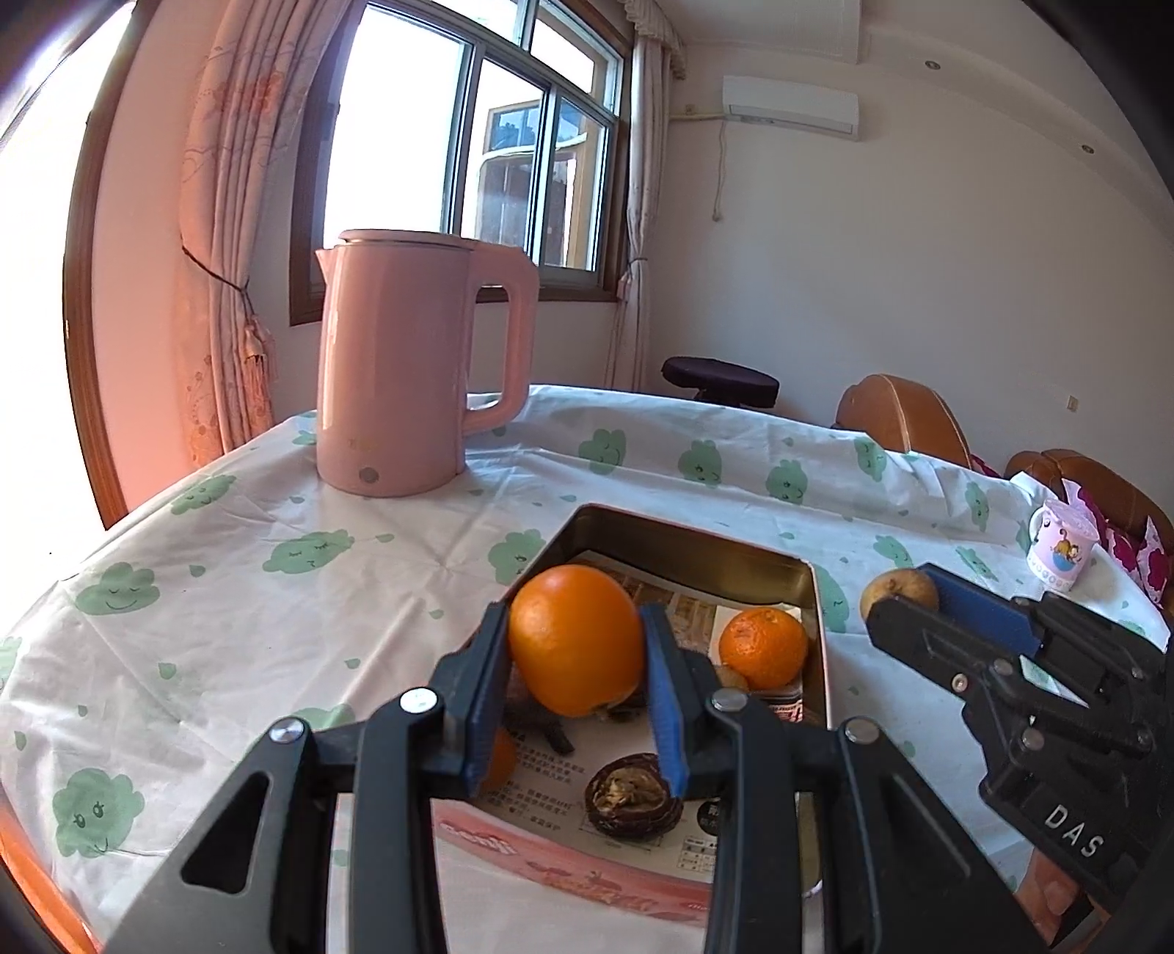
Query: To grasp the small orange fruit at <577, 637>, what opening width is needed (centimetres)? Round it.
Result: Approx. 3 cm.
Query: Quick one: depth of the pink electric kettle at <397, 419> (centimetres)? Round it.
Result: Approx. 33 cm.
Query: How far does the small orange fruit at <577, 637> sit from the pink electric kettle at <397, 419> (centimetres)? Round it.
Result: Approx. 29 cm.
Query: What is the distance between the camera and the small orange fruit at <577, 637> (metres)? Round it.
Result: Approx. 0.10 m.
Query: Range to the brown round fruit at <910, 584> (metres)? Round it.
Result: Approx. 0.11 m.
